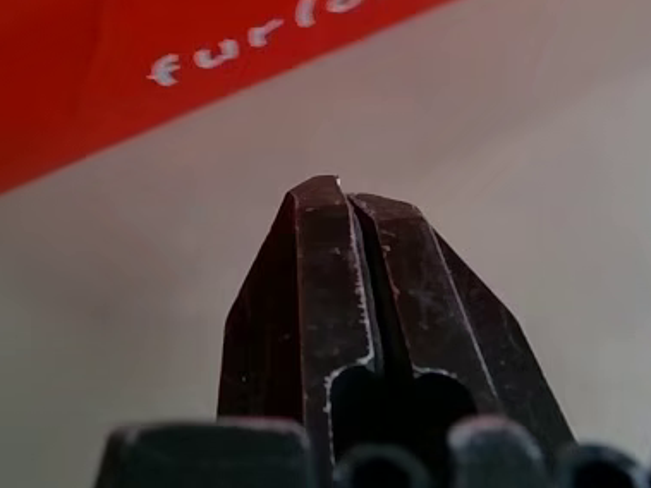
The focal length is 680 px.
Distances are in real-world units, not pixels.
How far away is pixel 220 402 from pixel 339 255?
0.020m

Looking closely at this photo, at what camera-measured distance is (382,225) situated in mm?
80

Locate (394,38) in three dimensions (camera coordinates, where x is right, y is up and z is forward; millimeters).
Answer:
(17, 52, 168)

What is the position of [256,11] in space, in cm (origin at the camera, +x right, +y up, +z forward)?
(-1.4, 4.8, 13.5)

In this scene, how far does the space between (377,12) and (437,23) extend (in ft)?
0.065

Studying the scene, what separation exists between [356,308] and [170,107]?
0.101m

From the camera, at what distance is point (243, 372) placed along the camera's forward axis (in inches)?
2.74

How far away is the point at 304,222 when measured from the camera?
7.9 centimetres

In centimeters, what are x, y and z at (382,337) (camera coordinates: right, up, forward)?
(0.6, -0.9, 6.8)

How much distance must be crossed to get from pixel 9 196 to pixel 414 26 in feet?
0.350

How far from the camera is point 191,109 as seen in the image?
159 millimetres

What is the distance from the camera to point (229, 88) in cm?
15.8

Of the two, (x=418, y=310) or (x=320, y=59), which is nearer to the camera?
(x=418, y=310)

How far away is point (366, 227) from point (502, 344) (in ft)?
0.071

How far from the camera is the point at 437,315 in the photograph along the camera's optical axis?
69 millimetres

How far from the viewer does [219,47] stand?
140mm

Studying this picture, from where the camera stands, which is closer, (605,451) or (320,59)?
(605,451)

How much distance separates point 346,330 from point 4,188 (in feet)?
0.382

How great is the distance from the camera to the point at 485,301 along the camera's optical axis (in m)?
0.073

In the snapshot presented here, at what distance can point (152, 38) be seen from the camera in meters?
0.127

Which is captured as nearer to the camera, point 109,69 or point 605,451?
point 605,451
